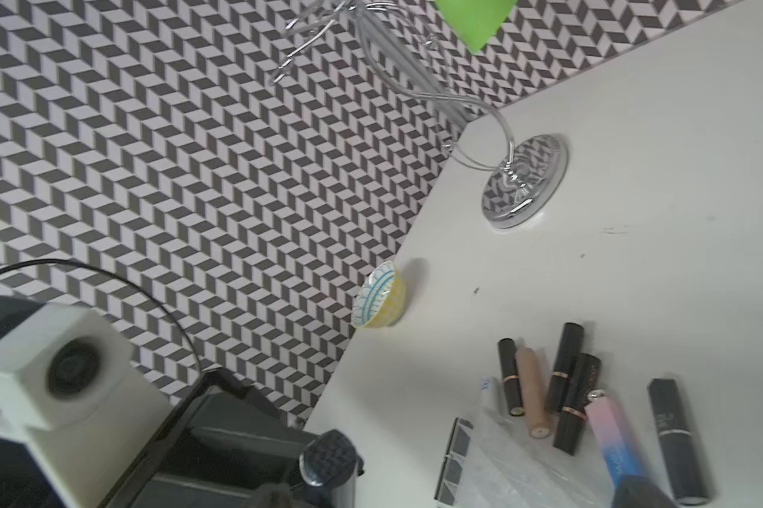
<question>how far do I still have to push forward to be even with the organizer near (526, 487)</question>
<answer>The organizer near (526, 487) is 0.151 metres ahead.</answer>
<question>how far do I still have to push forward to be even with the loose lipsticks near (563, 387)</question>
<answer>The loose lipsticks near (563, 387) is 0.196 metres ahead.</answer>
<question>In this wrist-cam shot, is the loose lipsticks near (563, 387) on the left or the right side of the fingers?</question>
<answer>Right, as far as I can tell.</answer>
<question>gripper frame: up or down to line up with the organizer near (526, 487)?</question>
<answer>In the tool frame, pointing straight at the organizer near (526, 487) requires the gripper to move down.</answer>
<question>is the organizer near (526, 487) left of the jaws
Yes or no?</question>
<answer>No</answer>
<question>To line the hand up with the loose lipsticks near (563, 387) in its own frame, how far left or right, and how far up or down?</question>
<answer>The gripper should go 0.109 metres to the right and 0.146 metres down.</answer>
